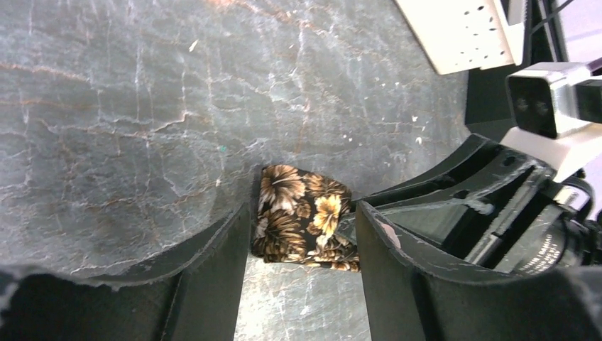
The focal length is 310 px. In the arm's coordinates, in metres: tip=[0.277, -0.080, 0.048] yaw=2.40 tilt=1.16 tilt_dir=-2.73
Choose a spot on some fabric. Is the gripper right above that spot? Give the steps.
Fabric: pixel (304, 199)
Where the gripper would land: (275, 209)
Offset right in the picture ≈ 0.012 m
Offset up in the picture ≈ 0.006 m
Picture right, in the arm's axes = (cos(yaw), sin(yaw)) = (cos(2.40), sin(2.40)) = (-0.737, 0.675)
Picture up, in the arm's axes = (-sin(yaw), cos(yaw)) = (-0.675, -0.737)
Move = offset right · picture right + offset up · picture up = 0.012 · (-0.737, 0.675) + 0.006 · (-0.675, -0.737) = (-0.013, 0.004) m
New position = tip + move = (0.277, -0.080) + (-0.013, 0.004) = (0.264, -0.076) m
Distance to move = √((-0.013)² + 0.004²) = 0.014 m
Lined up (within 0.02 m)? 0.014 < 0.02, so yes
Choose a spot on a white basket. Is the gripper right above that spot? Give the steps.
White basket: pixel (467, 35)
Where the gripper would land: (275, 209)
Offset right in the picture ≈ 0.220 m
Offset up in the picture ≈ 0.174 m
Picture right, in the arm's axes = (cos(yaw), sin(yaw)) = (cos(2.40), sin(2.40)) = (-0.737, 0.675)
Picture up, in the arm's axes = (-sin(yaw), cos(yaw)) = (-0.675, -0.737)
Move = offset right · picture right + offset up · picture up = 0.220 · (-0.737, 0.675) + 0.174 · (-0.675, -0.737) = (-0.280, 0.020) m
New position = tip + move = (0.277, -0.080) + (-0.280, 0.020) = (-0.003, -0.060) m
Distance to move = √((-0.280)² + 0.020²) = 0.281 m
Lined up (within 0.02 m)? 0.281 ≥ 0.02, so no
